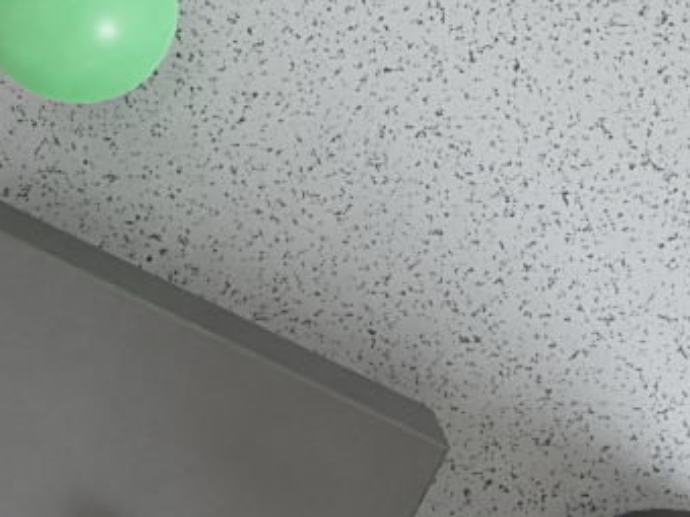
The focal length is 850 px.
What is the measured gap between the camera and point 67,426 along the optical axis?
17.2cm

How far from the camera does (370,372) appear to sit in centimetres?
19.9

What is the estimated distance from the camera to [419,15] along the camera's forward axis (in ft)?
0.609

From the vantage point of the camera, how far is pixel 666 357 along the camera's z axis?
0.202m

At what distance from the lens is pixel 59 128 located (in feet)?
0.607

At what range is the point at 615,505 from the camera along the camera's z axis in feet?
0.681

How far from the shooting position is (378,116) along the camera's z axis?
0.620 ft

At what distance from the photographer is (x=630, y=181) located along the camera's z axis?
0.639ft
